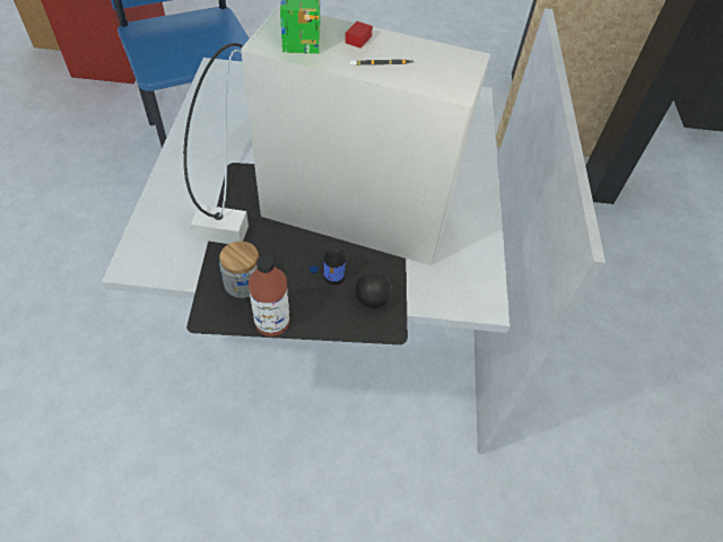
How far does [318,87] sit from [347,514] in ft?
3.791

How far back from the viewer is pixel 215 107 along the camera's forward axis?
61.55 inches

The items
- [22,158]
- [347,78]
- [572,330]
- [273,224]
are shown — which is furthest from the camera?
[22,158]

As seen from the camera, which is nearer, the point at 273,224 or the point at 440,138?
the point at 440,138

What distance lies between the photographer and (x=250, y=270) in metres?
1.135

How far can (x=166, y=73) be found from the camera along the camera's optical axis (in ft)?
6.593

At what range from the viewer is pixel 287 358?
188.3 centimetres

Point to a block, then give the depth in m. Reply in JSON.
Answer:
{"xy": [358, 34], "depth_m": 1.014}

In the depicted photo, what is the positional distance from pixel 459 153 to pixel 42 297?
5.254 feet

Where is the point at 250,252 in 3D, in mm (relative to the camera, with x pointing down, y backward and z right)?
(-37, -1148, -220)

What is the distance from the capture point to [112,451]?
5.482 feet

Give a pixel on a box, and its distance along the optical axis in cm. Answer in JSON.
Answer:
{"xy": [301, 26], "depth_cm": 96.7}

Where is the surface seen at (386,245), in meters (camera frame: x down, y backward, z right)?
(-0.056, -1.271, 0.056)

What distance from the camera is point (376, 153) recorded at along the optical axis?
1.079 metres

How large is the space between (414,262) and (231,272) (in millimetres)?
399

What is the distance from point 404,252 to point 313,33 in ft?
1.626

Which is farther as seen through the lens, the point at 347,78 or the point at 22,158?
the point at 22,158

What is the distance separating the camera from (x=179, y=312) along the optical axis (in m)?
1.967

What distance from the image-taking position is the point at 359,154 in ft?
3.591

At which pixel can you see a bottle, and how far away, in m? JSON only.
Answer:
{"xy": [269, 297], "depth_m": 1.039}
